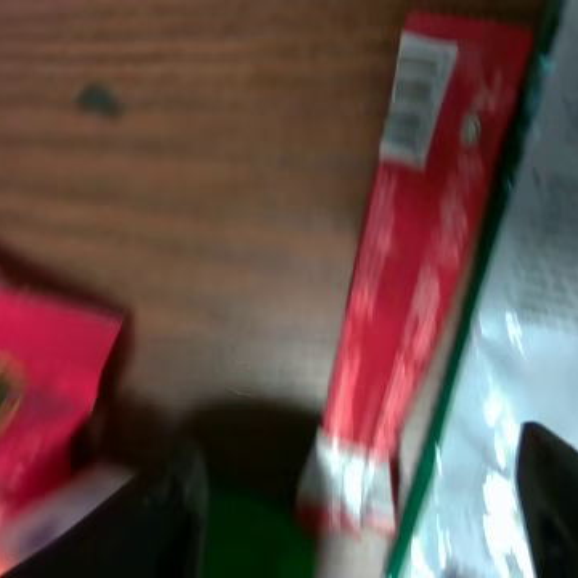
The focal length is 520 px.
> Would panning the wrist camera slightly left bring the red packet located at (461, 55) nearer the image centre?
no
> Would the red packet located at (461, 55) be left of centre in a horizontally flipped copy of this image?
yes
